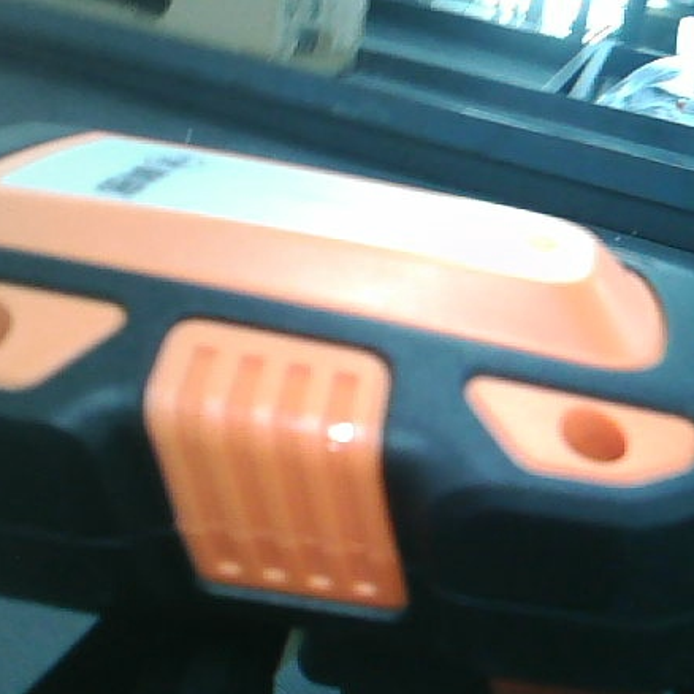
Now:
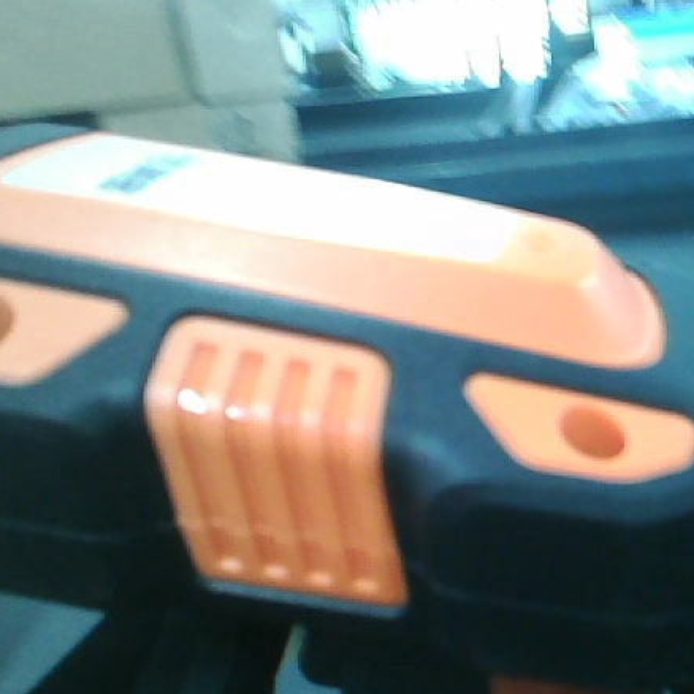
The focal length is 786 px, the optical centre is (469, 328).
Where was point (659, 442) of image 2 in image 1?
moved
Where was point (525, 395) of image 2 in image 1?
moved
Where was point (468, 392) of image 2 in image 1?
moved
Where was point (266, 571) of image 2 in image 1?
moved
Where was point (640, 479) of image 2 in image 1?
moved
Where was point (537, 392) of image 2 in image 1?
moved
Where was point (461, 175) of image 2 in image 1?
[522, 132]
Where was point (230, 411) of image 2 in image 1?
moved
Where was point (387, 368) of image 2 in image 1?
moved
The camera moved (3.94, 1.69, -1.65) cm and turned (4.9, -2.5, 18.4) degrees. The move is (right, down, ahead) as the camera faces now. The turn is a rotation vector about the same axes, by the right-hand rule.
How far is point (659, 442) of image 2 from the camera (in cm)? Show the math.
Match in image 1: it moved, so can't triangulate
Depth ≈ 6.5 cm
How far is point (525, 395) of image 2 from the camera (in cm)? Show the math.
Match in image 1: it moved, so can't triangulate
Depth ≈ 6.8 cm
